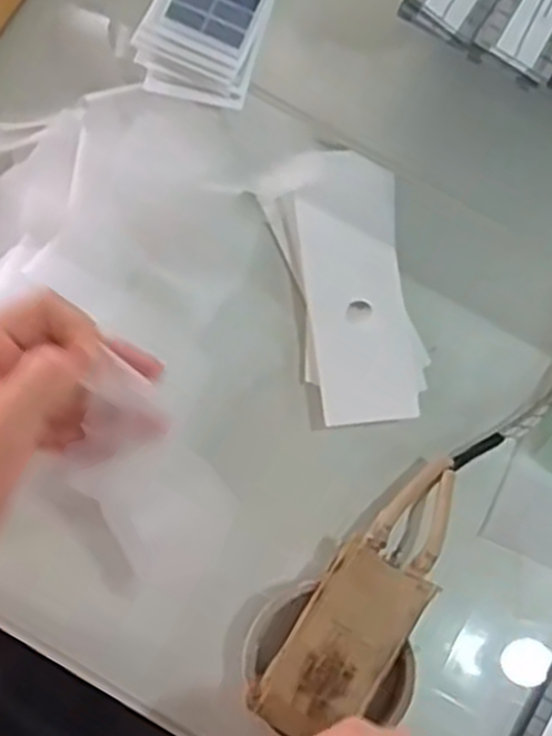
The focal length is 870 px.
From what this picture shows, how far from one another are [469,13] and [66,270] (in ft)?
0.81

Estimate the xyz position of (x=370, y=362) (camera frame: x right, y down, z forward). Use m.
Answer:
(0.053, -0.002, 0.492)

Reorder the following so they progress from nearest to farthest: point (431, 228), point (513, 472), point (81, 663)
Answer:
point (81, 663), point (513, 472), point (431, 228)

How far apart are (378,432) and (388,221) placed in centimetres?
12.5

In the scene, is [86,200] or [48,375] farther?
[86,200]

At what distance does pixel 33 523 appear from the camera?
1.476ft

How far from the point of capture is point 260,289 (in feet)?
1.69

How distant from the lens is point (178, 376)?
0.47 m

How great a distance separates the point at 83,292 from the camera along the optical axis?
47.6cm

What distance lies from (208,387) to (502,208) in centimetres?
21.3

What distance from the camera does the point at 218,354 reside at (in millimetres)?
491

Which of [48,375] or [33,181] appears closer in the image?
[48,375]

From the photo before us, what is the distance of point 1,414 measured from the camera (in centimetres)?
32.6

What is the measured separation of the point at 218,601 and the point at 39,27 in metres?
0.39

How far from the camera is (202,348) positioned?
1.606 ft

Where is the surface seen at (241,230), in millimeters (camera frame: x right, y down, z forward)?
(-21, -80, 518)

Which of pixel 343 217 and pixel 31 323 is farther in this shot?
pixel 343 217

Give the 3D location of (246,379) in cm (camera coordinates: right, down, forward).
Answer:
(-1.7, 0.7, 48.9)

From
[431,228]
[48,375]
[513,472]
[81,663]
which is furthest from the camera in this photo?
[431,228]

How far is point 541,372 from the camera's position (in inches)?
20.59

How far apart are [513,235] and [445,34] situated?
0.13 meters

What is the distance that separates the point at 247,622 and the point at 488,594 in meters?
0.14

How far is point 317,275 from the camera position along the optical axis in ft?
1.66
